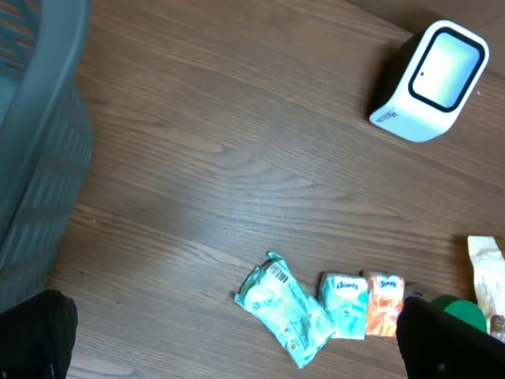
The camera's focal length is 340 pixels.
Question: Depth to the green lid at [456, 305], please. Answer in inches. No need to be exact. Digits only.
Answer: 15

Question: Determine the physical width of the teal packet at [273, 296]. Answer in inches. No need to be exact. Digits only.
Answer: 3

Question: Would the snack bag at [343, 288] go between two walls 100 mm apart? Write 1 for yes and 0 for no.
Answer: 1

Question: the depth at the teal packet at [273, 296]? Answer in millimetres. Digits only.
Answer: 408

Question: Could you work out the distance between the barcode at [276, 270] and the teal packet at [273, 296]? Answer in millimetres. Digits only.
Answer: 31

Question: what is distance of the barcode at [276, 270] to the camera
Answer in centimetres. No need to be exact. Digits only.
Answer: 41

